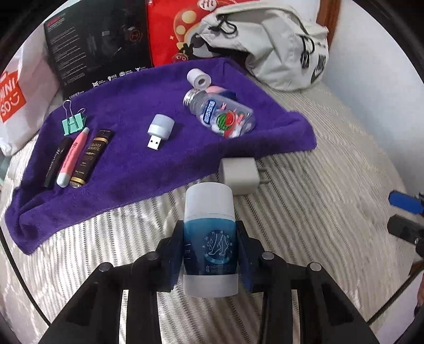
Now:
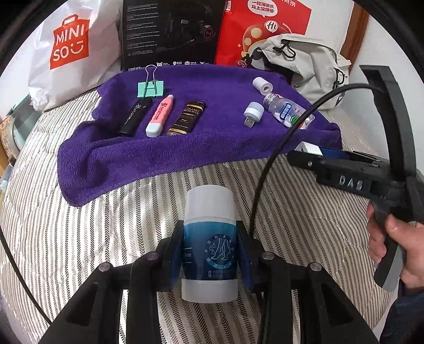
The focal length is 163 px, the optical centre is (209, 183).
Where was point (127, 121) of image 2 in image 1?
[48, 172]
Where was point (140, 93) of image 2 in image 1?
[65, 131]
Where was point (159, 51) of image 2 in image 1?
[92, 71]
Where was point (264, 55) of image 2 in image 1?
[204, 40]
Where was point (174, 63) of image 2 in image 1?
[109, 78]
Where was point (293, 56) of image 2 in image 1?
[234, 32]
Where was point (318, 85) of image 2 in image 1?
[279, 60]
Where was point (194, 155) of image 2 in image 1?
[79, 211]
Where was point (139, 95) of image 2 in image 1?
[65, 133]
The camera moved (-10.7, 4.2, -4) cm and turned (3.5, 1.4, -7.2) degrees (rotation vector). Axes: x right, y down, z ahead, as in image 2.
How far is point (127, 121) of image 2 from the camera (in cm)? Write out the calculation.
In image 1: (48, 172)
Lens distortion: too large to triangulate
Estimated depth ~ 16.6 cm
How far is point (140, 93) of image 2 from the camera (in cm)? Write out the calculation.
In image 1: (65, 131)
Lens distortion: too large to triangulate
Estimated depth ~ 20.9 cm
